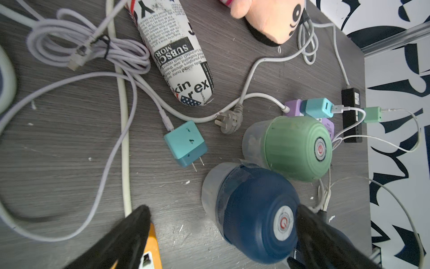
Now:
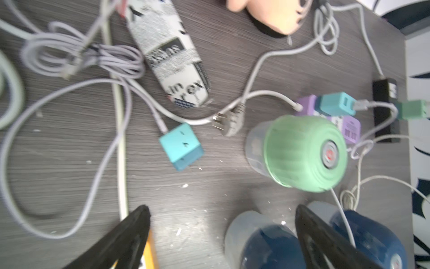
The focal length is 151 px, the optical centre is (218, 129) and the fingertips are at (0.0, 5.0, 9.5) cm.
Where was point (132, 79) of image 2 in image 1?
[138, 74]
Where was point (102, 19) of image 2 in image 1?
[115, 10]
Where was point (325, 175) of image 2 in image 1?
[317, 166]
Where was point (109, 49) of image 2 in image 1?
[117, 42]
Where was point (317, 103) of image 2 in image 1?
[302, 106]
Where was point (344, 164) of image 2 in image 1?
[329, 157]
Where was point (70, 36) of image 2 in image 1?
[81, 26]
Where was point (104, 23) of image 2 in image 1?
[113, 15]
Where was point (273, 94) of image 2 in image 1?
[265, 97]
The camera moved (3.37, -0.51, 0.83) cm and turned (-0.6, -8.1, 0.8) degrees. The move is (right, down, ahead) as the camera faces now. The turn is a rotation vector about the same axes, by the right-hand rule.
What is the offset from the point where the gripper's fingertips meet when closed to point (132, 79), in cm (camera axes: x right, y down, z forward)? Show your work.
Same point in image 1: (138, 74)
Lens distortion: small
With the camera's turn undone = (138, 74) rotated by (0.6, 8.1, -0.8) degrees = (163, 77)
Disparity in x = 163 - 132 = 31 px
Pixels from centre = 163 - 218 = -55 px
Depth = (focal length * move right - pixels from centre * move ahead) / disparity = (151 * 3.37 - (-55) * 0.83) / 31 = (508.87 - (-45.65)) / 31 = 554.52 / 31 = 17.9 cm
Right of the camera ~ -10.3 cm
Down from the camera ~ -5.6 cm
From the fingertips = (right, down, depth) - fingertips = (-10.3, -5.6, 17.9) - (0.0, 5.0, 9.5) = (-10.3, -10.6, 8.4) cm
Would closing now pinch that exact spot? no
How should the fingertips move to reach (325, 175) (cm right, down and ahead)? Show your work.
Same point in image 1: (317, 166)
Lens distortion: small
With the camera's turn undone = (317, 166) rotated by (0.6, 8.1, -0.8) degrees = (351, 167)
Disparity in x = 351 - 325 = 26 px
Pixels from centre = 351 - 218 = 133 px
Depth = (focal length * move right - pixels from centre * move ahead) / disparity = (151 * 3.37 - 133 * 0.83) / 26 = (508.87 - 110.39) / 26 = 398.48 / 26 = 15.3 cm
Right of the camera ~ 10.8 cm
Down from the camera ~ 4.4 cm
From the fingertips = (right, down, depth) - fingertips = (10.8, 4.4, 15.3) - (0.0, 5.0, 9.5) = (10.8, -0.6, 5.8) cm
Would closing now pinch that exact spot? no
